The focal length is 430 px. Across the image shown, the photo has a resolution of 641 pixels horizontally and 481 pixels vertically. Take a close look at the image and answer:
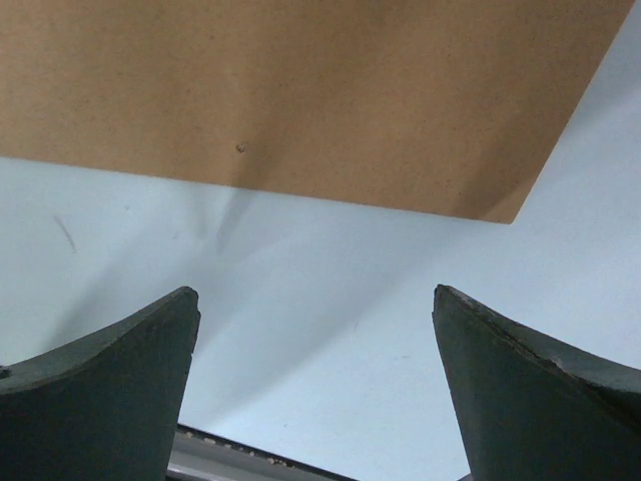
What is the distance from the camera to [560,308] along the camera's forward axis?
20.0cm

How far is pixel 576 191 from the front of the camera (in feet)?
0.530

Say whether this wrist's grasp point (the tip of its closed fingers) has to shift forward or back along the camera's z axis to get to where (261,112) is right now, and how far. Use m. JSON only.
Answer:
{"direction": "back", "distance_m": 0.021}

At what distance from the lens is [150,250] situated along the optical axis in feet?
0.502

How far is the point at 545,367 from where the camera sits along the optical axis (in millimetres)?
78

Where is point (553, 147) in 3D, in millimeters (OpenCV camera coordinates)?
(80, -32, 149)

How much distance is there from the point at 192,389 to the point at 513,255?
15.6cm

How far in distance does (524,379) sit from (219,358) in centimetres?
14.0

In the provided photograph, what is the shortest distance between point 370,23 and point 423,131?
0.037 metres

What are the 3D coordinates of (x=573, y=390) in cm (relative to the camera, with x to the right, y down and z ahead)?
(4.0, 2.4, 6.8)

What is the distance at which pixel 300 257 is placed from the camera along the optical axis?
16.3 centimetres

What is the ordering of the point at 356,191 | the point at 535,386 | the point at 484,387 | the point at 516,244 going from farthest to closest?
the point at 516,244 > the point at 356,191 > the point at 484,387 > the point at 535,386

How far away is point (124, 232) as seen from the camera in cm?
14.8

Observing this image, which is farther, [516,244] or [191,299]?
[516,244]

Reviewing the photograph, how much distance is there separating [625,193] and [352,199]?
108 millimetres

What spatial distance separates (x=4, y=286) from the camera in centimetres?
15.5

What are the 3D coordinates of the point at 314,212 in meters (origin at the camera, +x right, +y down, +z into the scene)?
(-0.002, -0.010, 0.152)

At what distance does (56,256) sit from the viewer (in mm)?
150

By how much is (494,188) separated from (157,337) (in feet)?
0.399

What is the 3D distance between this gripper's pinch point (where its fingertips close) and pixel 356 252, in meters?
0.026

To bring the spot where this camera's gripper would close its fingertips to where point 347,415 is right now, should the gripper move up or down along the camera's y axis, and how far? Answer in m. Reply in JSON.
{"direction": "down", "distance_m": 0.076}

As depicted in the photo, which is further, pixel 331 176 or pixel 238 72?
pixel 331 176

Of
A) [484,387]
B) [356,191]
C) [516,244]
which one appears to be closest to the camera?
[484,387]

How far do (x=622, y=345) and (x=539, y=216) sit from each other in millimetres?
114

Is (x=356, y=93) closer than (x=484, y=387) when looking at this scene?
No

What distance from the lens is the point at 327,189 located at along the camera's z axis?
0.479ft

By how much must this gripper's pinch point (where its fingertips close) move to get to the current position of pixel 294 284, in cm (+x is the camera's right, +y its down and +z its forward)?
(-0.8, -0.1, 2.1)
